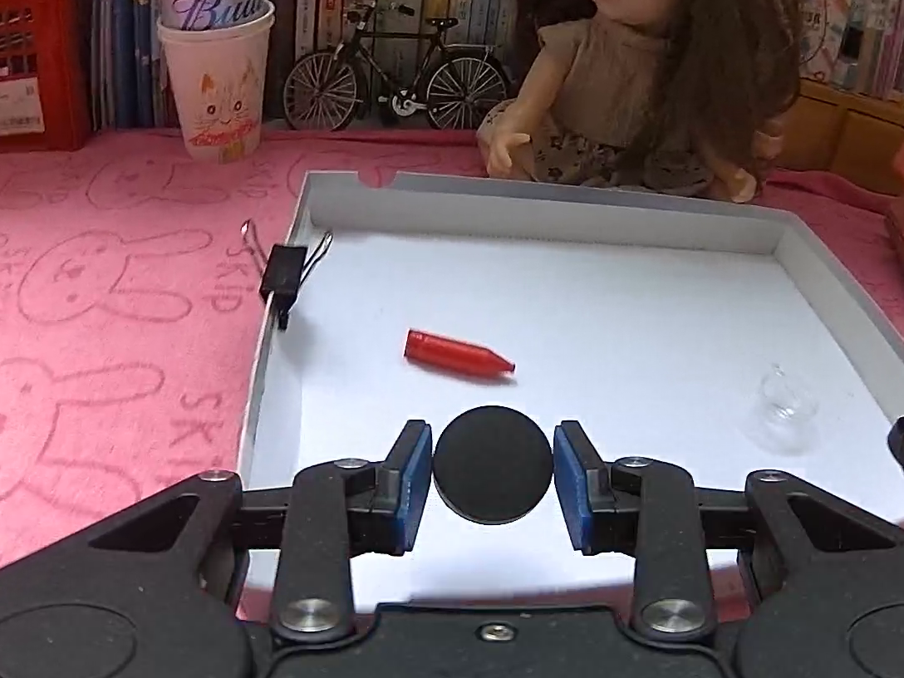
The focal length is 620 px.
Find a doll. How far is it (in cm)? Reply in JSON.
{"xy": [659, 7], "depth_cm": 34.0}
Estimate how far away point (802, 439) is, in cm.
25.7
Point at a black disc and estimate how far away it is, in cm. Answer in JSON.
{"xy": [493, 458], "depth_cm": 15.9}
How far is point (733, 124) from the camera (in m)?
0.362
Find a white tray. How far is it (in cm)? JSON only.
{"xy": [641, 315], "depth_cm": 31.2}
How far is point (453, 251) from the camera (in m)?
0.332
